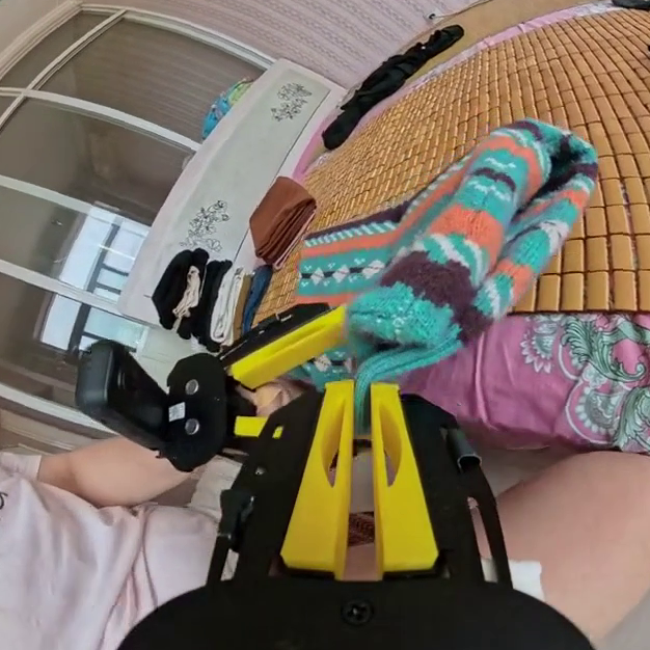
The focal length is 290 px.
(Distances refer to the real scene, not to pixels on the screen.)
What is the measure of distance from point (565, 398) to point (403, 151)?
702 millimetres

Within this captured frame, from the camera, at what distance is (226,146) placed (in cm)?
153.6

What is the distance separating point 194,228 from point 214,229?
0.344ft

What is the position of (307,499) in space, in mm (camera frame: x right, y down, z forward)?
(-5, 44, 66)

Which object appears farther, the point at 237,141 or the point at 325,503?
the point at 237,141

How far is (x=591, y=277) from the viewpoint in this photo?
213 millimetres

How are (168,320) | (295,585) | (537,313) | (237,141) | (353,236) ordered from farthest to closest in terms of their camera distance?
(237,141)
(168,320)
(353,236)
(537,313)
(295,585)

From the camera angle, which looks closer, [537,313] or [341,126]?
[537,313]

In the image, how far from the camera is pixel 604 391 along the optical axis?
17.7 cm

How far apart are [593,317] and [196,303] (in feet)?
3.807

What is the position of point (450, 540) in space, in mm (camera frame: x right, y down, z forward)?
(28, 48, 50)

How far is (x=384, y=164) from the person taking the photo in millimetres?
741

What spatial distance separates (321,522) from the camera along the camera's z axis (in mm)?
59

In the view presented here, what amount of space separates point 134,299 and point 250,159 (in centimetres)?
100.1

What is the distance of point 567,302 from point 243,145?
185.4 centimetres

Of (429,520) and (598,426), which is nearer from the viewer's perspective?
(429,520)

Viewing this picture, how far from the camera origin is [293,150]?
1.689 meters

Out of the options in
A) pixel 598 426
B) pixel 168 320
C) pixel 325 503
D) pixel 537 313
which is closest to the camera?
pixel 325 503

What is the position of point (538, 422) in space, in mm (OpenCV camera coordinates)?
(222, 93, 239)

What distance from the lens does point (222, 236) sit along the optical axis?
4.965 feet

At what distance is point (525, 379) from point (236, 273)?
1.090 m

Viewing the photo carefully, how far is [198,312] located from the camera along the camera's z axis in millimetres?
1105

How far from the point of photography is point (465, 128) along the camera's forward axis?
0.507 meters
